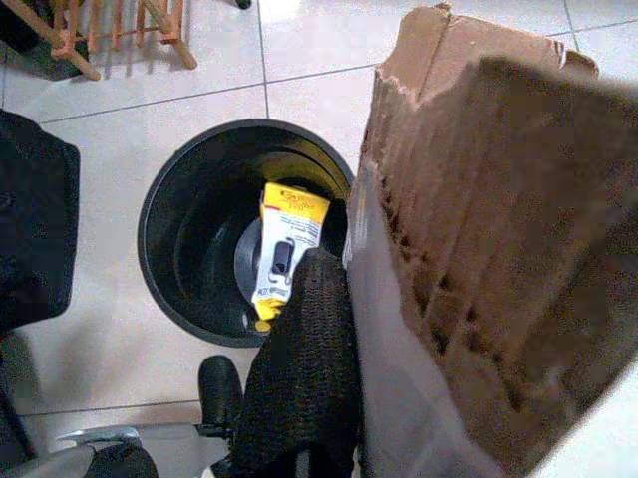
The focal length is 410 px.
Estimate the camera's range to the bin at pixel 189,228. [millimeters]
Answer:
Somewhere near 502 mm.
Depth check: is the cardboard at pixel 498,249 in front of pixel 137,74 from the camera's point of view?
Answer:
yes
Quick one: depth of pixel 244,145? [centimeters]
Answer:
Somewhere near 44.4 cm.
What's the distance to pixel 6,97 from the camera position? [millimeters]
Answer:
Depth: 750 mm.
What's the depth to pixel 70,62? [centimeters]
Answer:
Close to 70.8 cm.
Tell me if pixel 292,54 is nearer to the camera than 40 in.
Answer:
yes
